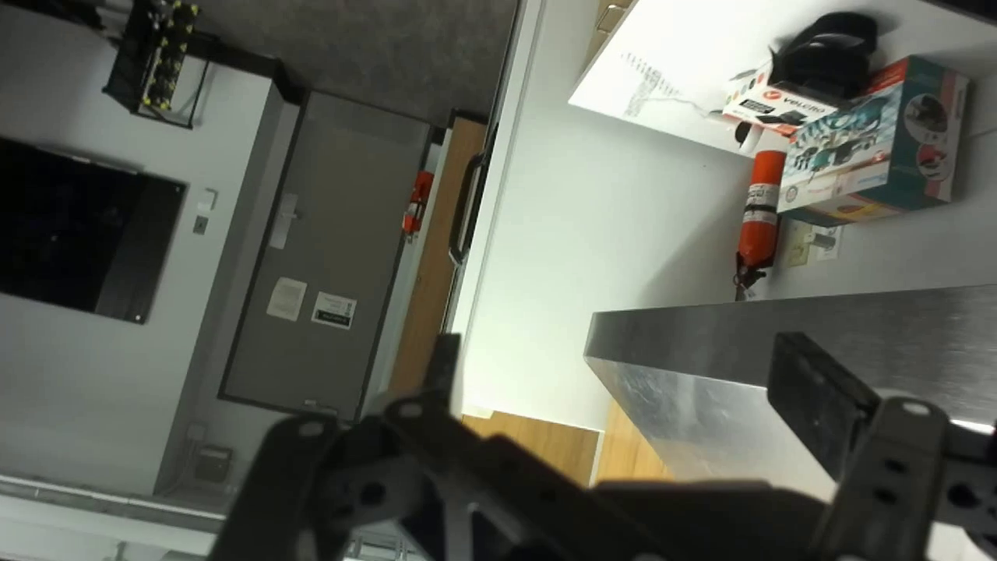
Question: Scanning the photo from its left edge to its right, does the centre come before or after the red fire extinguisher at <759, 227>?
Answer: Before.

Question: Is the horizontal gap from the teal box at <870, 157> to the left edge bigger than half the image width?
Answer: Yes.

